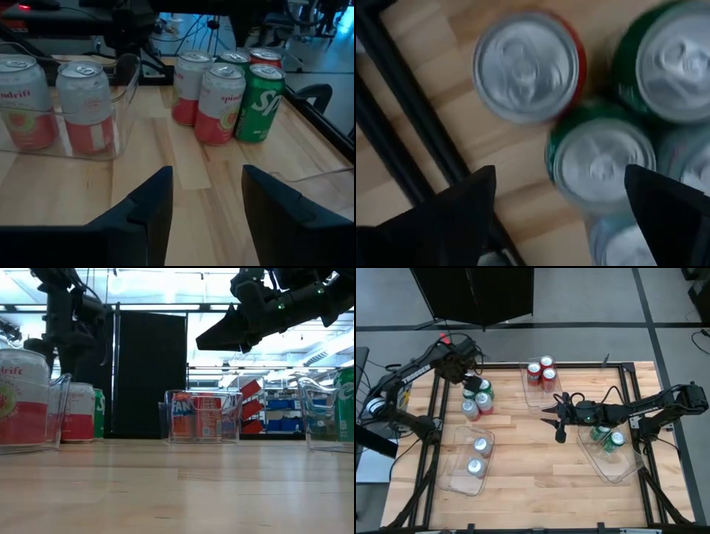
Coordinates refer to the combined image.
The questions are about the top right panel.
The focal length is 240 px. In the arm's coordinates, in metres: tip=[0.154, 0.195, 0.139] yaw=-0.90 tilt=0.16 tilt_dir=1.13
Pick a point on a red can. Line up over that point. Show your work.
Red can: pixel (527, 66)
Spot straight below the gripper: (558, 161)
Error right in the image ≈ -0.016 m
Error up in the image ≈ 0.050 m
Image right, in the arm's axes = (cos(yaw), sin(yaw)) = (cos(-0.90), sin(-0.90)) = (0.622, -0.783)
Image up, in the arm's axes = (-sin(yaw), cos(yaw)) = (0.783, 0.622)
Move = error right × image right + error up × image up = -0.016 × (0.622, -0.783) + 0.050 × (0.783, 0.622) = (0.029, 0.044) m
New position = tip + move = (0.154, 0.195) + (0.029, 0.044) = (0.183, 0.239) m
Distance to move = √(0.029² + 0.044²) = 0.053 m
Lined up already (within 0.02 m)? 0.053 ≥ 0.02, so no
